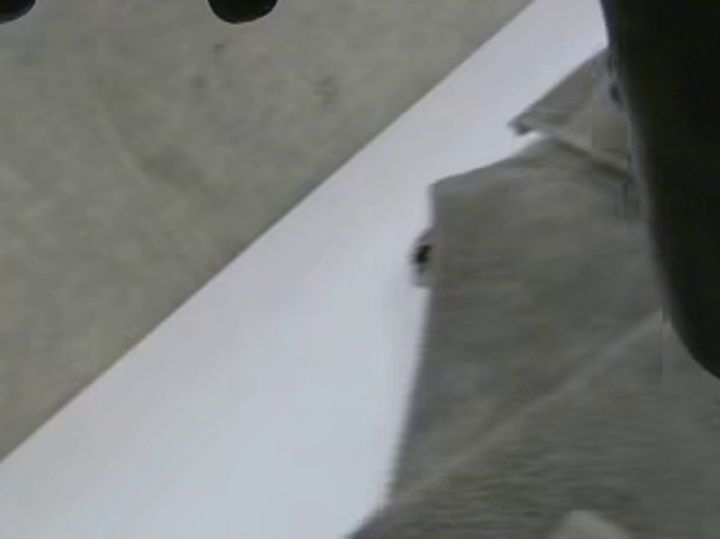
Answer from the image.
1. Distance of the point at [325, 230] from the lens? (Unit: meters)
0.741 m.
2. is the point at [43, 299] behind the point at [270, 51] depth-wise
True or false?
False.
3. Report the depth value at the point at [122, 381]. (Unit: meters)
0.698 m.
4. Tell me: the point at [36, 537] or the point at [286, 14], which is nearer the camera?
The point at [36, 537].
